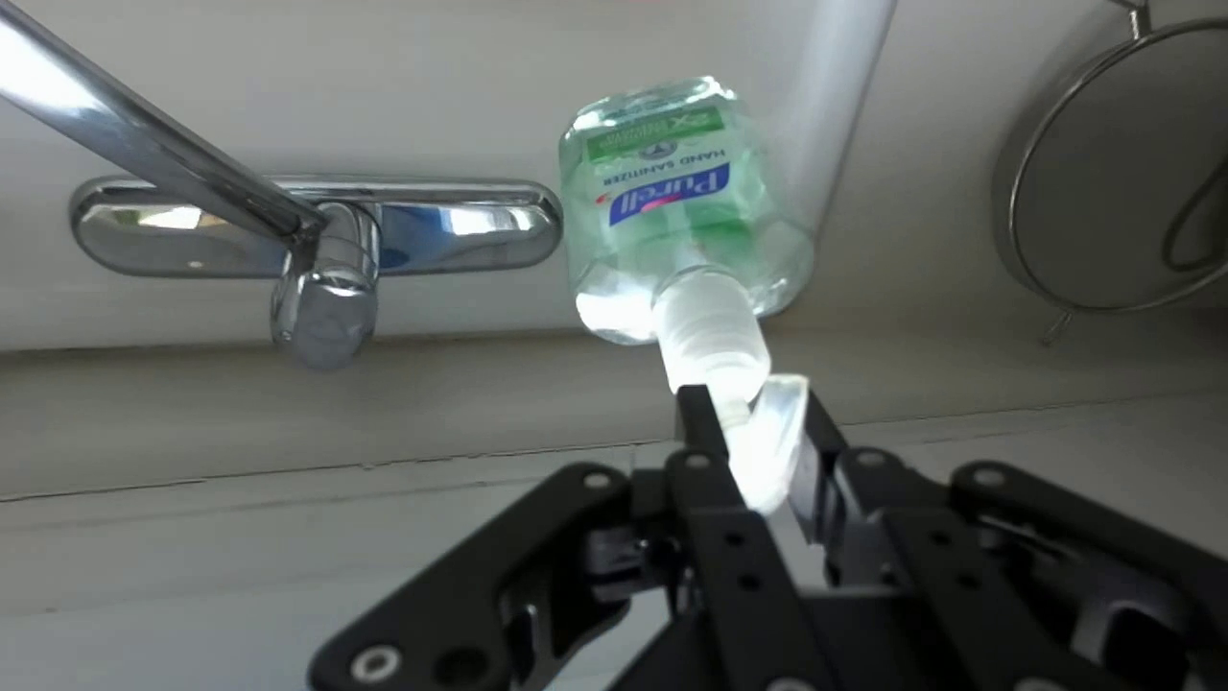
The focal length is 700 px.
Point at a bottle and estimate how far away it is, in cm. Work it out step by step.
Pixel: (688, 243)
Edges: (577, 308), (784, 200)
Size in the image = √((784 - 577)² + (308 - 200)²) = 233 px
Real size ≈ 6.8 cm
Distance from the camera = focal length × real size / size in the image = 700 × 6.8 / 233 = 20.4 cm
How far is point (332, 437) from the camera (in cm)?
40.5
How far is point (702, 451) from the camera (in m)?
0.129
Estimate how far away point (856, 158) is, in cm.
45.7
